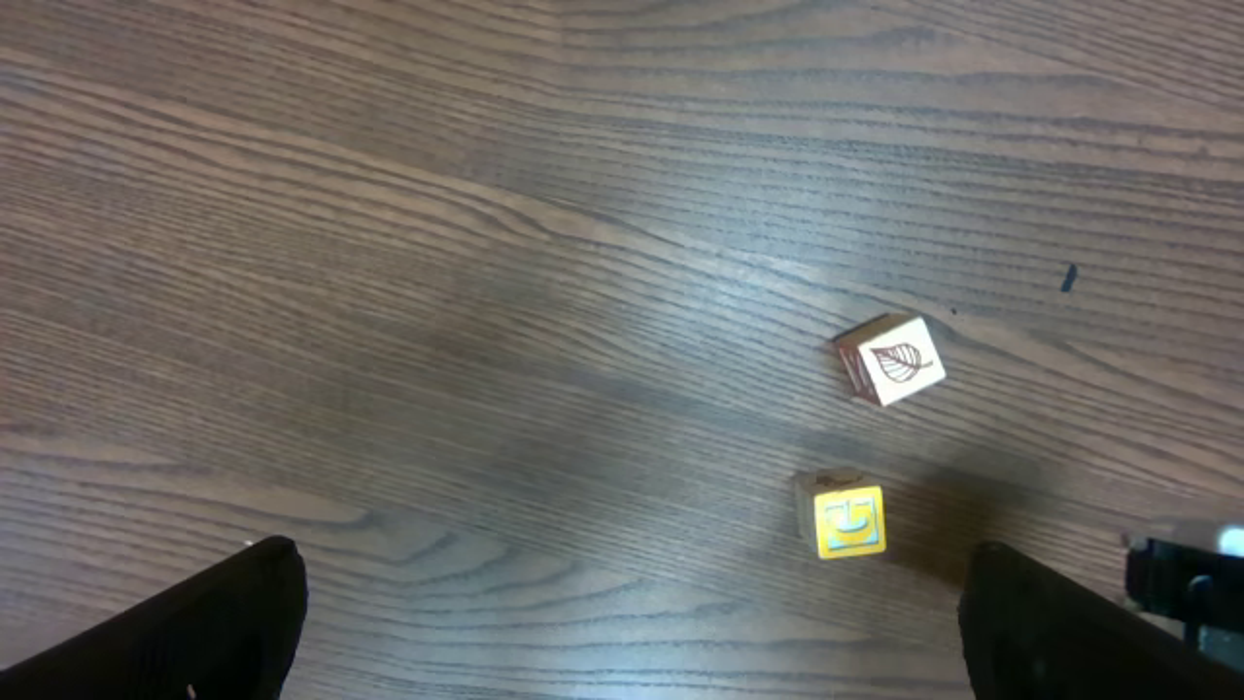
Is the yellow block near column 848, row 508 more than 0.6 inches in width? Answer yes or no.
yes
